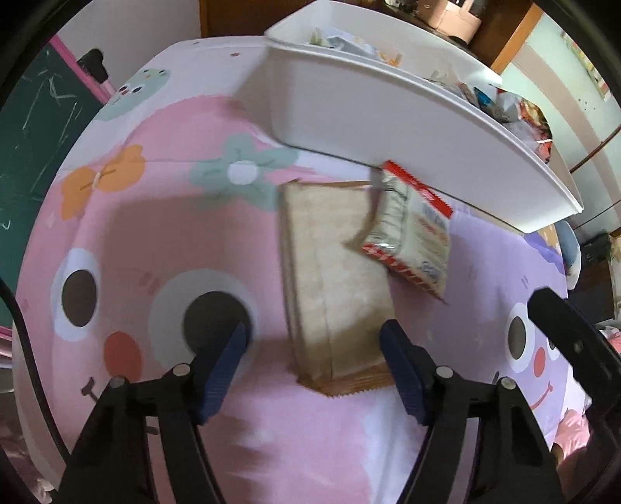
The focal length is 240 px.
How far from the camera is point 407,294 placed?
14.3 centimetres

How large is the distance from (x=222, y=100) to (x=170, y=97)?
6.5cm

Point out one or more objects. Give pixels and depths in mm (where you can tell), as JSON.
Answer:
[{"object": "thin black cable", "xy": [27, 349]}, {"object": "round silver screw", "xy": [444, 372], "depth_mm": 72}]

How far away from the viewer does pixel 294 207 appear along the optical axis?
133mm

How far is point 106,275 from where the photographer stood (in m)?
0.116

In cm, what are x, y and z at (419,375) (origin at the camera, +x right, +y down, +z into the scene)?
(4.0, 4.1, 7.3)

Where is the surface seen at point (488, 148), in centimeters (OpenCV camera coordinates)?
(11.7, -7.4, 10.9)

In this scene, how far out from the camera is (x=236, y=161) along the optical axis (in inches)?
6.08

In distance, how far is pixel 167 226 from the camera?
5.24 inches

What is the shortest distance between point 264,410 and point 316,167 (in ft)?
0.525

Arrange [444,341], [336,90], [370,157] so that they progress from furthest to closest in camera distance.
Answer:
1. [370,157]
2. [444,341]
3. [336,90]

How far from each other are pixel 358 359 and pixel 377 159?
13.4 cm

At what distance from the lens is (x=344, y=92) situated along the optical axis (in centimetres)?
10.7

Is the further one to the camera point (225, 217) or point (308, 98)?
point (225, 217)

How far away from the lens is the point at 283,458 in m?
0.102

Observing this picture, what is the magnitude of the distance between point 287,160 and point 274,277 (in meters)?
0.086

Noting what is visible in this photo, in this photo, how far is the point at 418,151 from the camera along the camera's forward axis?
0.452 ft

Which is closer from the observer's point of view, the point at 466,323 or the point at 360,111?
the point at 360,111
